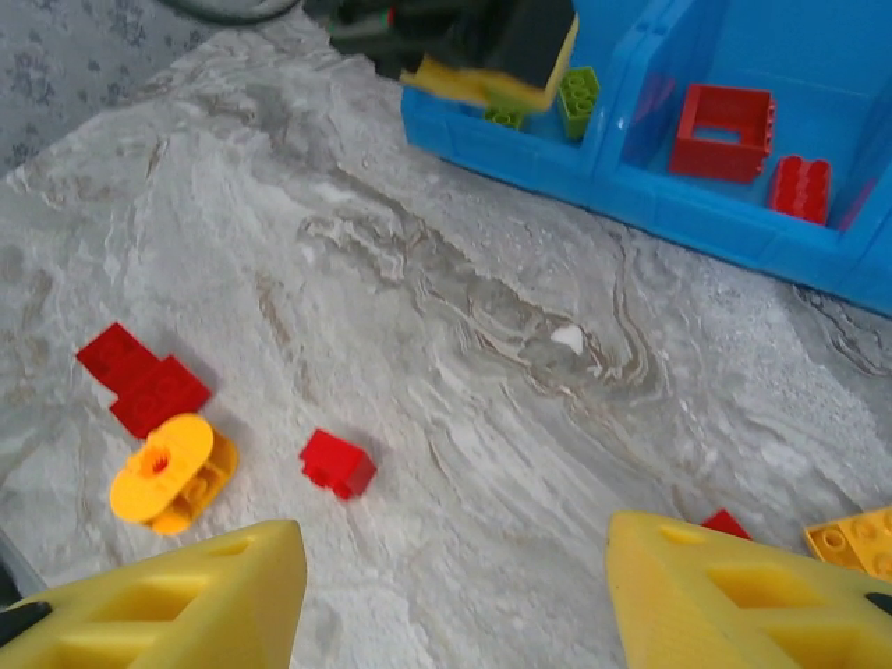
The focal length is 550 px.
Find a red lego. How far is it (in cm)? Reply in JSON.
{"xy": [339, 466], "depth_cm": 28.2}
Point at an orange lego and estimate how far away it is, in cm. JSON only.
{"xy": [187, 460], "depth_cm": 29.3}
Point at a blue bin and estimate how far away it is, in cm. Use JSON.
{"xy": [813, 52], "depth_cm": 41.7}
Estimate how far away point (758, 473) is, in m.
0.28
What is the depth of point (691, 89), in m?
0.40
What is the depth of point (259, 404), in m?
0.34
